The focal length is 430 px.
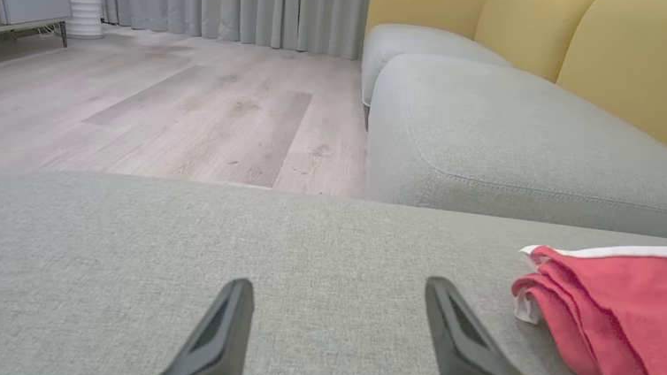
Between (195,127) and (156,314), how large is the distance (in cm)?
149.2

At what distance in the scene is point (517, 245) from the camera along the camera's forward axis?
32.7 cm

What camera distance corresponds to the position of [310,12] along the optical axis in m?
3.510

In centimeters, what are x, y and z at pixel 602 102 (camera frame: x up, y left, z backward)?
(23.3, -73.9, -121.9)

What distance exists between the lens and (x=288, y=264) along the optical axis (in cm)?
26.3

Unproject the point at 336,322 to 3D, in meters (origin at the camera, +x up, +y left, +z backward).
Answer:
(-0.070, -0.002, -0.217)

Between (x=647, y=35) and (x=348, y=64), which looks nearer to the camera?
(x=647, y=35)

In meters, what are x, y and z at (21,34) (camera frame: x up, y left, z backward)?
(0.892, 1.828, -2.658)

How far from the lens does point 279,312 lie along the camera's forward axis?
21.9 cm

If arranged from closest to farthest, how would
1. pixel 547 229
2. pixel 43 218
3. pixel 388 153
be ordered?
pixel 43 218, pixel 547 229, pixel 388 153

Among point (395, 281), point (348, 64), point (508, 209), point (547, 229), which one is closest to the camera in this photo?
point (395, 281)

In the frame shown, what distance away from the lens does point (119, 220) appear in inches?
11.91

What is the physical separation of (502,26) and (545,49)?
1.995ft

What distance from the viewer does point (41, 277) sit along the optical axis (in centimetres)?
23.3

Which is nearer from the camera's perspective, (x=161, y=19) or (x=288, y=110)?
(x=288, y=110)

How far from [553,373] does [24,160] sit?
55.09 inches

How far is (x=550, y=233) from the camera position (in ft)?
1.215

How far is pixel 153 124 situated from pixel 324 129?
0.643 meters

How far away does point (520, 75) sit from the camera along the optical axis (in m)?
1.329

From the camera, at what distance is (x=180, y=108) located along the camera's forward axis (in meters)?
1.812

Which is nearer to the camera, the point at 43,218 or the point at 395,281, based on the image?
the point at 395,281

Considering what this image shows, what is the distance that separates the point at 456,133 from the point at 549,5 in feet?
4.277

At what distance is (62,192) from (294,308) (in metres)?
0.234
